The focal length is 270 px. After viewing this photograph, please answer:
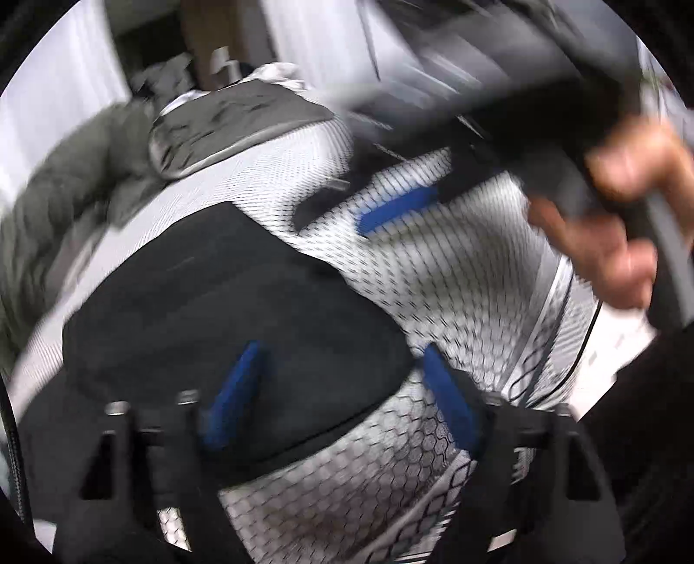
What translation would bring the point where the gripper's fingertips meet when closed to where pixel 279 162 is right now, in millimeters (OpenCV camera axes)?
(-102, -229, 294)

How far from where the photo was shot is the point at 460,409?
0.238ft

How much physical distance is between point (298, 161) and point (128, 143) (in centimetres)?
52.6

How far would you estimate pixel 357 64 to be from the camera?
5.485ft

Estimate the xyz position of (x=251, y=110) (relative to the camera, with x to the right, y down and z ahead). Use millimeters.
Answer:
(-273, -521, 693)

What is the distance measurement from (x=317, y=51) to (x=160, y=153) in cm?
198.2

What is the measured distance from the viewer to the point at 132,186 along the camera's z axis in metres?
0.513

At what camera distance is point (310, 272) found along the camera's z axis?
0.178m

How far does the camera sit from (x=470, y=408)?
0.224 ft

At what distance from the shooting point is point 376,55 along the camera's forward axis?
5.098ft

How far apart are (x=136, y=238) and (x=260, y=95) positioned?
2.276ft

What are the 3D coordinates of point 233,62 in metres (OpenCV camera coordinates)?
(-1.188, -2.419, 2.121)

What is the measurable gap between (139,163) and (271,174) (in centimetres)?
45.1

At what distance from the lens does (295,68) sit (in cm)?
121.8

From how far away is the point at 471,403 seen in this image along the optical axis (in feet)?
0.230

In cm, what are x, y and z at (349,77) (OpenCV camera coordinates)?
(9.9, -167.1, 178.8)

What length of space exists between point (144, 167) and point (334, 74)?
1.998 metres

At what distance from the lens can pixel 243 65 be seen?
2.186 meters

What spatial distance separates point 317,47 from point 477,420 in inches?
100.34
